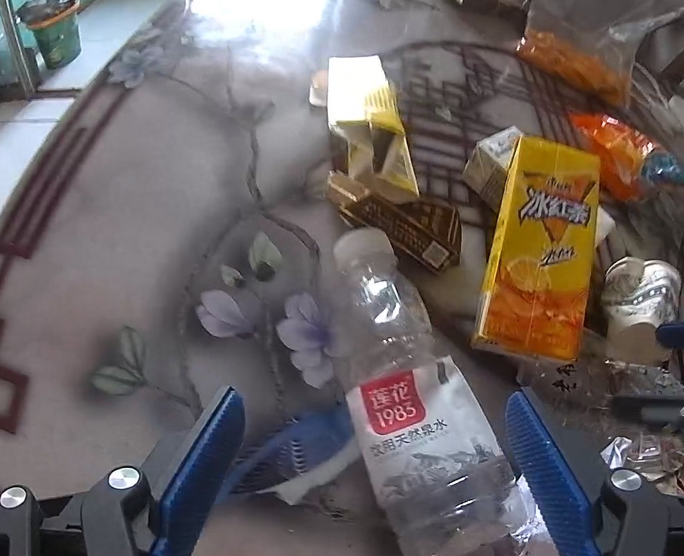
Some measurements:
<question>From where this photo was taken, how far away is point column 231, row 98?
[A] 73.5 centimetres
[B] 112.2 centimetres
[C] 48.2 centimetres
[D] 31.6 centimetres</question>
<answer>D</answer>
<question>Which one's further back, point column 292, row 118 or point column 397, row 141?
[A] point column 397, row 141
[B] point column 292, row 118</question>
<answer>B</answer>
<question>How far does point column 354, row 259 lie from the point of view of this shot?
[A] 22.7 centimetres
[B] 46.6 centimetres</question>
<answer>A</answer>
